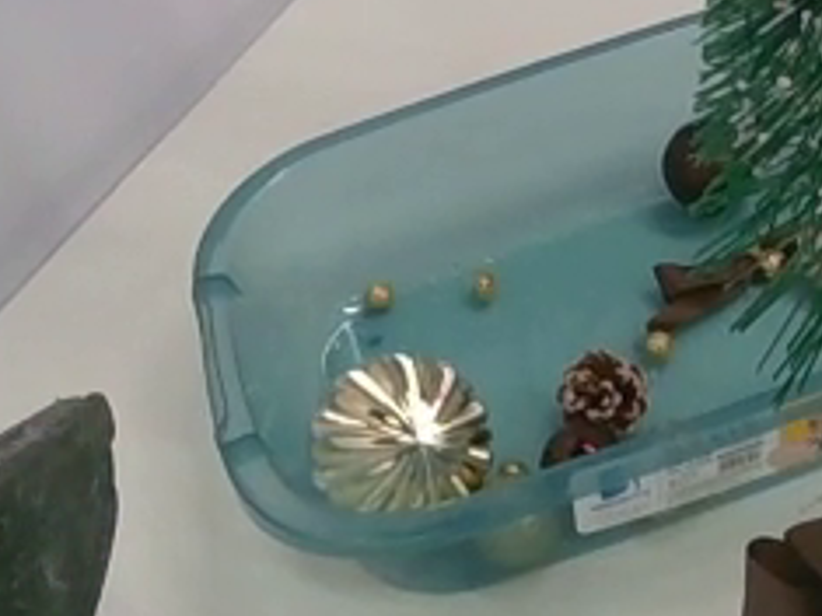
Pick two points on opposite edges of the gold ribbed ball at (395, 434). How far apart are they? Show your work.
Actual size ≈ 7.0 cm
Edges: (316, 434), (487, 434)
Apparent size = 487 − 316 = 171 px
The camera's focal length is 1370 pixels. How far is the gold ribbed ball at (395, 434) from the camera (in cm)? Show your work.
Depth = focal length × actual size ÷ apparent size = 1370 × 7.0 ÷ 171 = 56.1 cm
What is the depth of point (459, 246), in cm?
70.1
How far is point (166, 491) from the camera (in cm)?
63.7
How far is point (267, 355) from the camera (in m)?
0.615
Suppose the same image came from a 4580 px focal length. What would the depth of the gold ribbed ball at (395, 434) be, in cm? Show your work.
Depth = focal length × actual size ÷ apparent size = 4580 × 7.0 ÷ 171 = 187.5 cm
